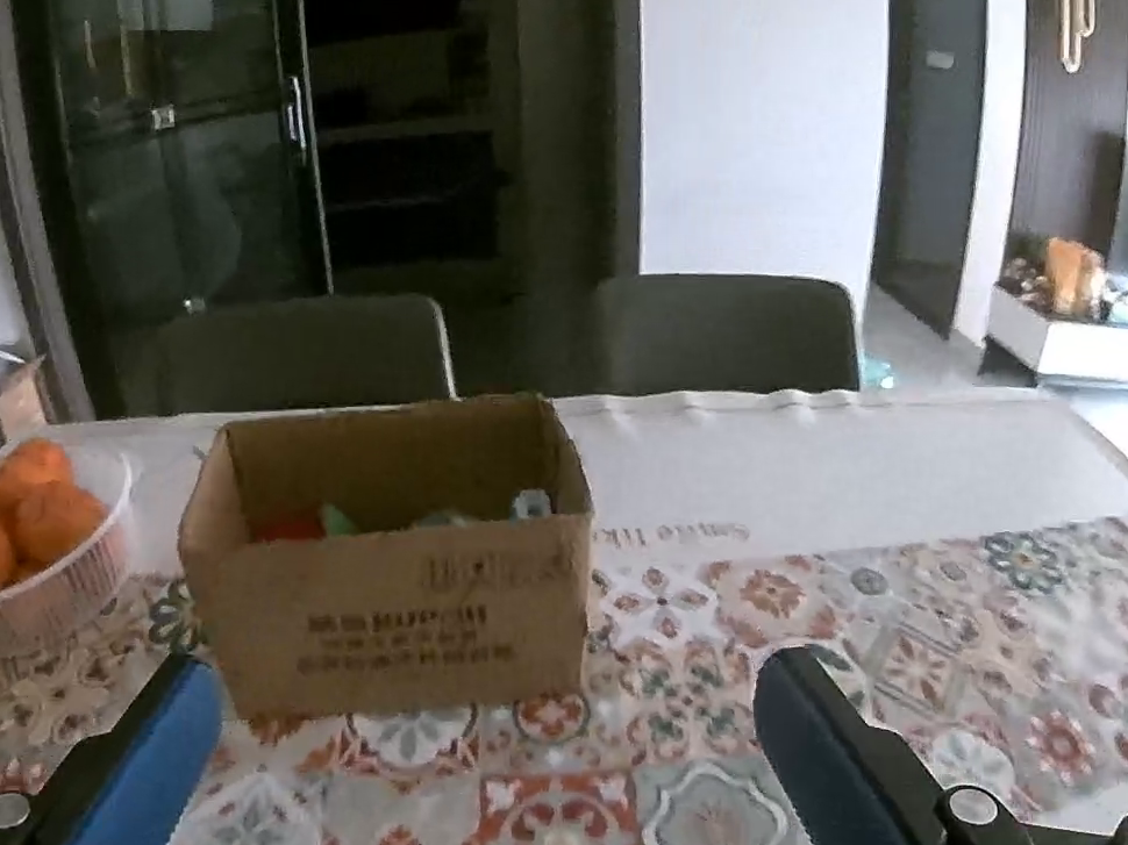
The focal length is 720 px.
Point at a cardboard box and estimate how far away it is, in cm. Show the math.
Position in the image: (393, 621)
Edges: (188, 578), (589, 541)
Apparent span = √((589 − 188)² + (578 − 541)²) = 403 px
Real span ≈ 22.6 cm
Distance = focal length × real span ÷ apparent span = 720 × 22.6 ÷ 403 = 40.4 cm
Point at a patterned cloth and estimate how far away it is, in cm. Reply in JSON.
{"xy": [1040, 667], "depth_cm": 42.0}
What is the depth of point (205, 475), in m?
0.434
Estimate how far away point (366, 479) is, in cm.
51.7
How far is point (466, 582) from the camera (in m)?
0.390
